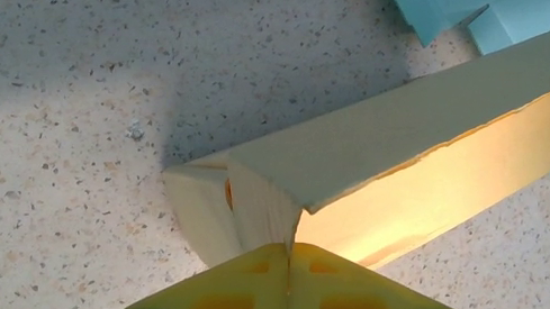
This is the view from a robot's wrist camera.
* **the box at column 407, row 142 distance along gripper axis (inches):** 1.2
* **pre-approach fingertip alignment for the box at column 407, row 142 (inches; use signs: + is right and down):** [+1.2, -0.5]
